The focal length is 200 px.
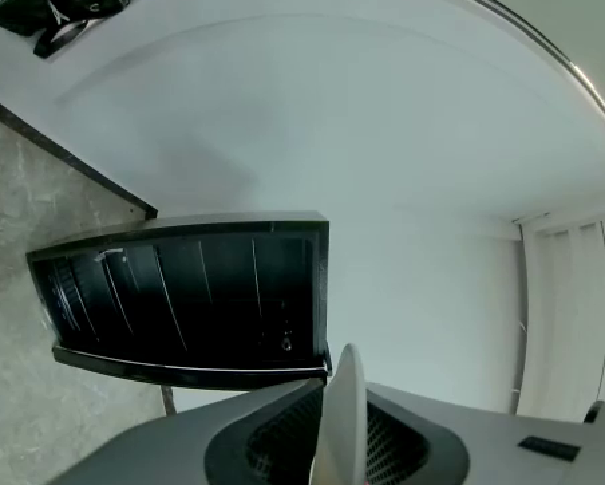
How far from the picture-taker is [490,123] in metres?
0.47

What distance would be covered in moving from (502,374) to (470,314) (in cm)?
64.5

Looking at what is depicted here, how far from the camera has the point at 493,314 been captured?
1.02m

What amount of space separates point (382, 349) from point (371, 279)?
427mm

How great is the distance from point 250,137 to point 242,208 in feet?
1.98

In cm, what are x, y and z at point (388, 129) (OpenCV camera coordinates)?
(27.5, -38.9, 61.4)

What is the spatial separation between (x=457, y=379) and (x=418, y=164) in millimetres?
1374

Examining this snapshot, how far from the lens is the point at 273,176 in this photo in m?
0.93

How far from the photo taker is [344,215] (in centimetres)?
117.7

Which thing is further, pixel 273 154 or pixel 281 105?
pixel 273 154

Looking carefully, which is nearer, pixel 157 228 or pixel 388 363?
pixel 157 228

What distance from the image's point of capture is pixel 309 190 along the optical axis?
1051 millimetres

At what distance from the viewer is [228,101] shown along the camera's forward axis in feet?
1.75

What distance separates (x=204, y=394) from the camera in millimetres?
1003

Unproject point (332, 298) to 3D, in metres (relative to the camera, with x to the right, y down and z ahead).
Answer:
(0.167, 0.312, 1.095)

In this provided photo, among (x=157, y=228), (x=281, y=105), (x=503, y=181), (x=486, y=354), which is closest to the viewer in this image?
(x=157, y=228)

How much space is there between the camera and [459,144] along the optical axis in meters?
0.60

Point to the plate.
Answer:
[340,436]
